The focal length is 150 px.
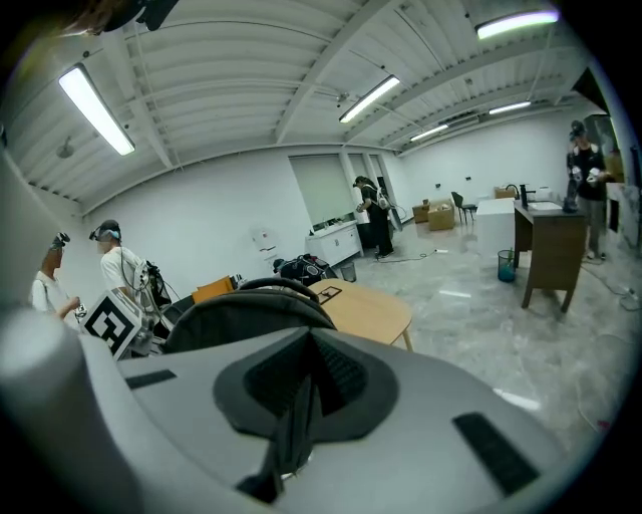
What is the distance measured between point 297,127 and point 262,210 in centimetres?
172.0

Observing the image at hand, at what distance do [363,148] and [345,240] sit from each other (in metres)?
3.12

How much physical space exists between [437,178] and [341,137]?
3.56m

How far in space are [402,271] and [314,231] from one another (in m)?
1.80

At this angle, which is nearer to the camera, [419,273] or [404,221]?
[419,273]

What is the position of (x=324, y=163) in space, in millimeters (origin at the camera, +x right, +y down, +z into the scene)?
(204, -2165, 3168)

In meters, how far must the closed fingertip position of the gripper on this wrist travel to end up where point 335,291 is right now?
1.10

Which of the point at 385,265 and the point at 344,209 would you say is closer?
the point at 385,265

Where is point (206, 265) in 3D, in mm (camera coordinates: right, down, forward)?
(-1661, 130, 2010)

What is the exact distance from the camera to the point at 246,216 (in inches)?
90.30

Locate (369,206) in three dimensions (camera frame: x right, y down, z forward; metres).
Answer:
(0.898, -0.844, 2.376)

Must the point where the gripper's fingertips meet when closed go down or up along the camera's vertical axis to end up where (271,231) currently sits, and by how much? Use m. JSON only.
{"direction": "up", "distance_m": 0.484}

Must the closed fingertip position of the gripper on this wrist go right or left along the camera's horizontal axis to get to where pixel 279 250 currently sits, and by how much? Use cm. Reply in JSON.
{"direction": "left", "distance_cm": 59.0}

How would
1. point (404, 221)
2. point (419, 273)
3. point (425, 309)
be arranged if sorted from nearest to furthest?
1. point (425, 309)
2. point (419, 273)
3. point (404, 221)

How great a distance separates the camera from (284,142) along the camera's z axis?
2430 mm

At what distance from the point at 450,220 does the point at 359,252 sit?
223.0 centimetres

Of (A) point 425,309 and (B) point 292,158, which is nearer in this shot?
(A) point 425,309

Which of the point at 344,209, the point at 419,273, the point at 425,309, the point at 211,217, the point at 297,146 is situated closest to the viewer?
the point at 425,309

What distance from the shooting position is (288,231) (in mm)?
2636

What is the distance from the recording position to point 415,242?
269.1 centimetres

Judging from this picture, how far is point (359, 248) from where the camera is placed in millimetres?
2939

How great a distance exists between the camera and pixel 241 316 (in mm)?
212

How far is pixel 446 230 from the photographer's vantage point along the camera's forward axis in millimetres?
2650

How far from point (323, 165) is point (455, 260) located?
3.14m

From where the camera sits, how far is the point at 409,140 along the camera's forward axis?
381.2cm

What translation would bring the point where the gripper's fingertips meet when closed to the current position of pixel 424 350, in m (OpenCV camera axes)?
(0.748, 0.585, 0.694)

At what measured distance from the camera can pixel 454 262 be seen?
156.4cm
